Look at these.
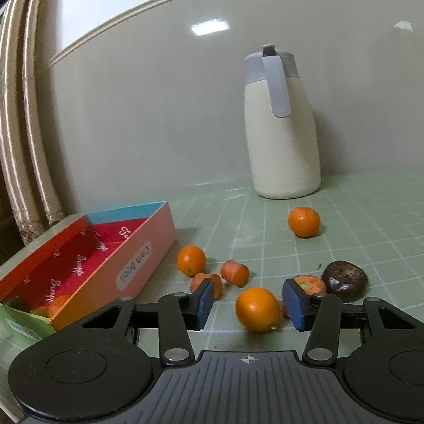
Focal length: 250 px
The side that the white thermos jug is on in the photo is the right.
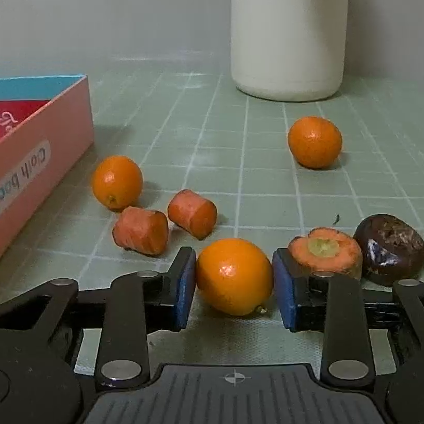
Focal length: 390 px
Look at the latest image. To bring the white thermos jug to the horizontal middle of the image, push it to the left.
